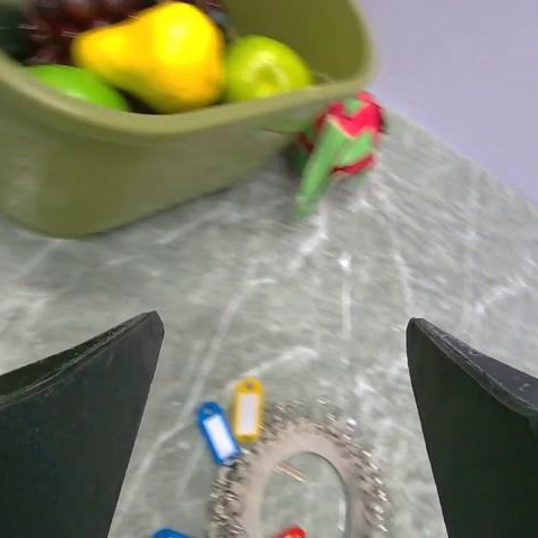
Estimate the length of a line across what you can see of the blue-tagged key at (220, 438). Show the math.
Real size ≈ 4.7 cm
Edge pixels: (205, 402), (230, 461)
Apparent size = √((230 − 205)² + (461 − 402)²) = 64 px
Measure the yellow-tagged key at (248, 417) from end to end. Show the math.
Real size ≈ 4.9 cm
Edge pixels: (248, 378), (248, 442)
Apparent size = 442 − 378 = 64 px
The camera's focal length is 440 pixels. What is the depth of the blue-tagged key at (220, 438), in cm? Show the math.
Depth = focal length × real size ÷ apparent size = 440 × 4.7 ÷ 64 = 32.3 cm
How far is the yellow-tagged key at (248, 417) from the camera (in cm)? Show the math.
Depth = focal length × real size ÷ apparent size = 440 × 4.9 ÷ 64 = 33.7 cm
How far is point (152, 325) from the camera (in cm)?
14.2
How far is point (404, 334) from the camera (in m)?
0.48
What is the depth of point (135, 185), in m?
0.25
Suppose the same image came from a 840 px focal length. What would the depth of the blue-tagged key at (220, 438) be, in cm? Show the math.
Depth = focal length × real size ÷ apparent size = 840 × 4.7 ÷ 64 = 61.7 cm
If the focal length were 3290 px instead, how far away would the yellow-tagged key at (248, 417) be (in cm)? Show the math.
Depth = focal length × real size ÷ apparent size = 3290 × 4.9 ÷ 64 = 251.9 cm
